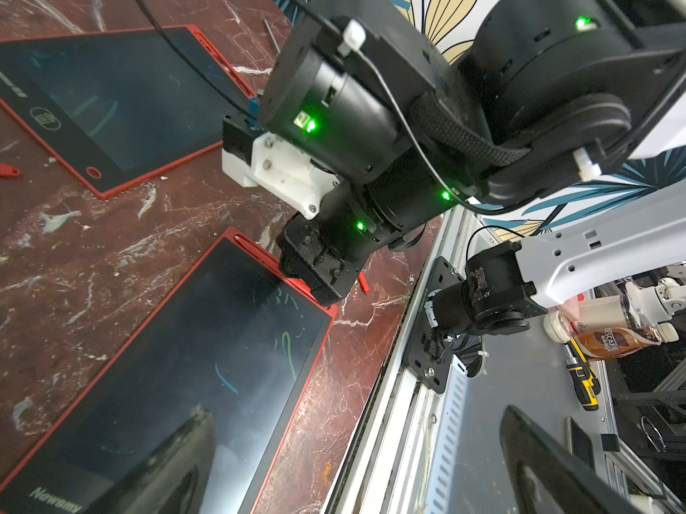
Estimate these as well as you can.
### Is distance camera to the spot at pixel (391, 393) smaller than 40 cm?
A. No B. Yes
B

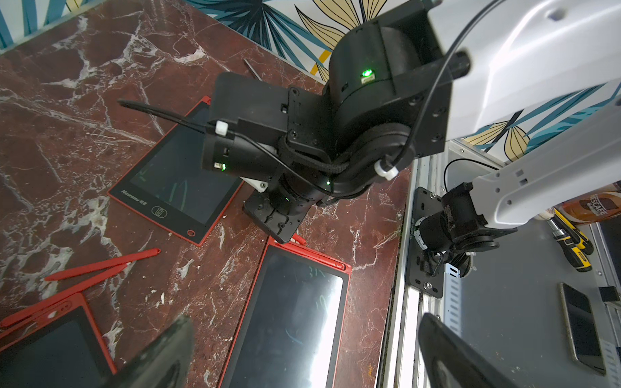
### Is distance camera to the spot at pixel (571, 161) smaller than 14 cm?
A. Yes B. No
B

